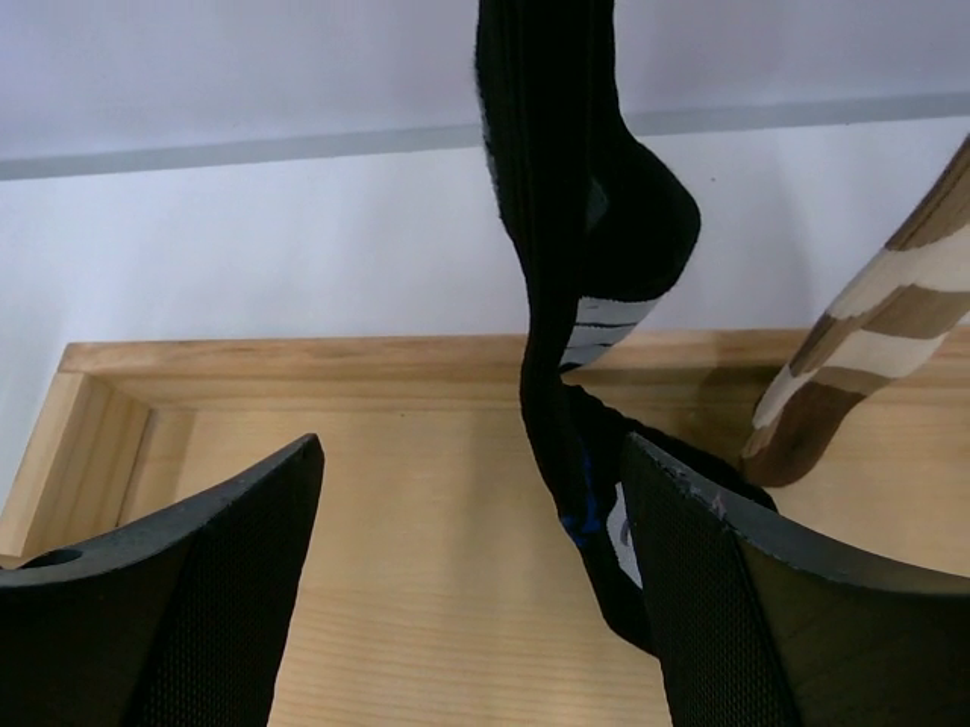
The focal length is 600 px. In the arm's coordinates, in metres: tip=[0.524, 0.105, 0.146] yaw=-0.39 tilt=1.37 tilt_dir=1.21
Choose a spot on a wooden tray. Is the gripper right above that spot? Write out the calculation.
Wooden tray: pixel (446, 609)
Going straight down, the gripper lands at: (513, 547)
Offset right in the picture ≈ -0.029 m
Offset up in the picture ≈ -0.025 m
Picture right, in the arm's axes = (cos(yaw), sin(yaw)) = (cos(-0.39), sin(-0.39)) = (0.925, -0.380)
Picture up, in the arm's axes = (-sin(yaw), cos(yaw)) = (0.380, 0.925)
Move = offset right × picture right + offset up × picture up = -0.029 × (0.925, -0.380) + (-0.025) × (0.380, 0.925) = (-0.036, -0.012) m
Goal = tip + move = (0.524, 0.105) + (-0.036, -0.012) = (0.488, 0.093) m
Distance to move = √((-0.036)² + (-0.012)²) = 0.038 m
Lined up (within 0.02 m)? 0.038 ≥ 0.02, so no
